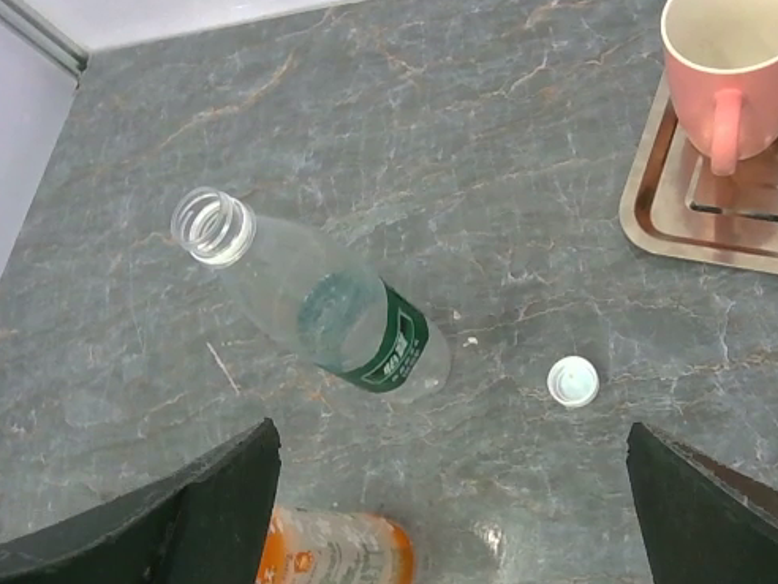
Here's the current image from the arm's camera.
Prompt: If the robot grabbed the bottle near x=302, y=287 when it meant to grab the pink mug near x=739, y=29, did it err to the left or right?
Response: left

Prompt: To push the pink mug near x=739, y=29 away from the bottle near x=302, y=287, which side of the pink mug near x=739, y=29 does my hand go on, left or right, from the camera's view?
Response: left

